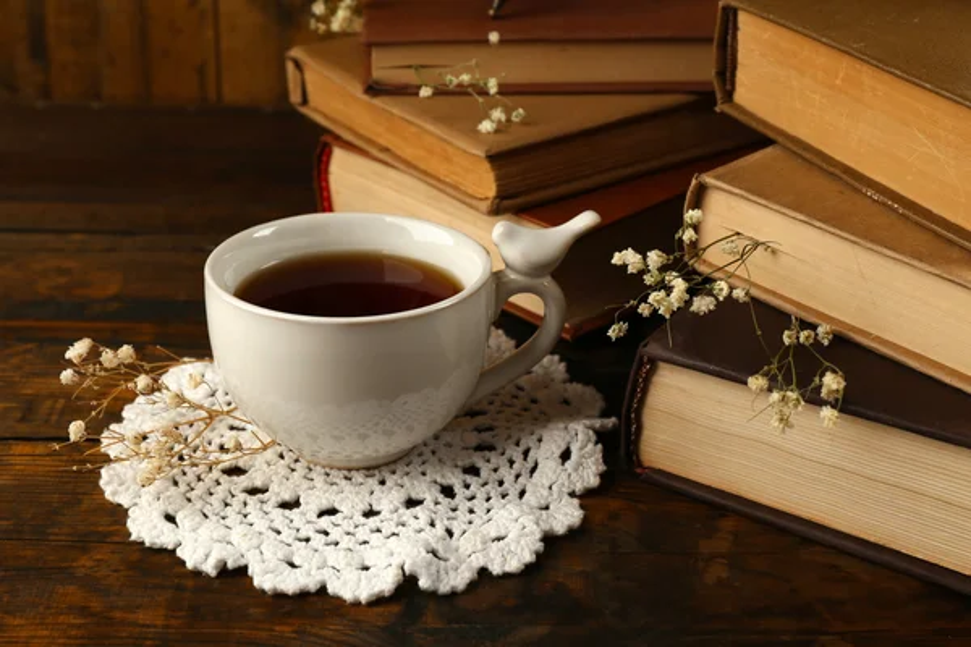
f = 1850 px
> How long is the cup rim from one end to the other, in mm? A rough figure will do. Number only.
94
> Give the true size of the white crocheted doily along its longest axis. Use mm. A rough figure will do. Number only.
157
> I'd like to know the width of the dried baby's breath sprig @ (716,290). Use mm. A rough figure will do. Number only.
62
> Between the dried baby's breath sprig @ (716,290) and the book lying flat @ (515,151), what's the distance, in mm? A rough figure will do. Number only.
120
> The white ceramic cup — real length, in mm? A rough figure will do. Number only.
113
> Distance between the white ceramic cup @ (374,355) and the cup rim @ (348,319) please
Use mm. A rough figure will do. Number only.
16
